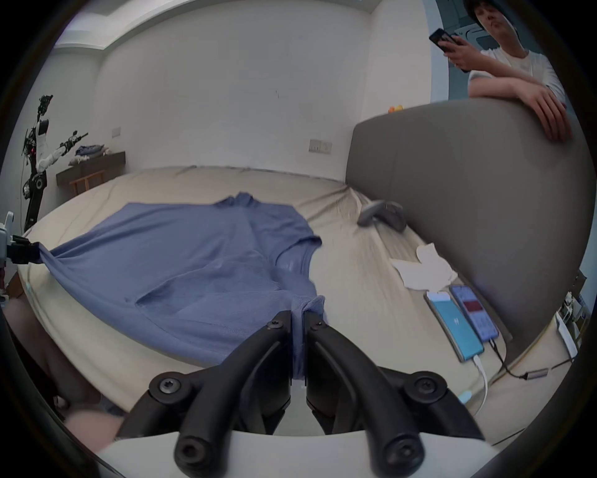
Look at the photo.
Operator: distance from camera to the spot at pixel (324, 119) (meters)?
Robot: Around 1.160 m.
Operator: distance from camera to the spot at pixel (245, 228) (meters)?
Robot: Around 0.382 m.
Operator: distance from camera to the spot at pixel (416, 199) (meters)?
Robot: Around 0.515 m.
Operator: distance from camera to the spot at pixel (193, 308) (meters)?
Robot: Around 0.177 m.
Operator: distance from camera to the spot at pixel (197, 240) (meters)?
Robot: Around 0.320 m.
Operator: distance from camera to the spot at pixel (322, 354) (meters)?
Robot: Around 0.068 m.
